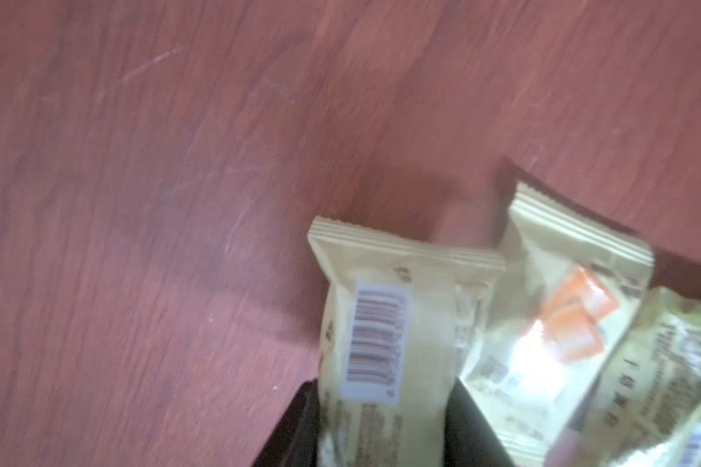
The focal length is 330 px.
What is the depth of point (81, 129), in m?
0.098
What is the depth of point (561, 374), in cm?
10.4
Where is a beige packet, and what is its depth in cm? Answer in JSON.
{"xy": [408, 290], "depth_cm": 7.3}
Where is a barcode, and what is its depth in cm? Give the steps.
Pixel: (382, 303)
Edge pixels: (350, 339), (404, 347)
Size in the image = sqrt((404 - 350)^2 + (347 - 339)^2) = 55 px
Actual size: about 1.2 cm
Distance = focal length * actual size / size in the image = 330 * 1.2 / 55 = 7.2 cm
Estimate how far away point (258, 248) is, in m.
0.110
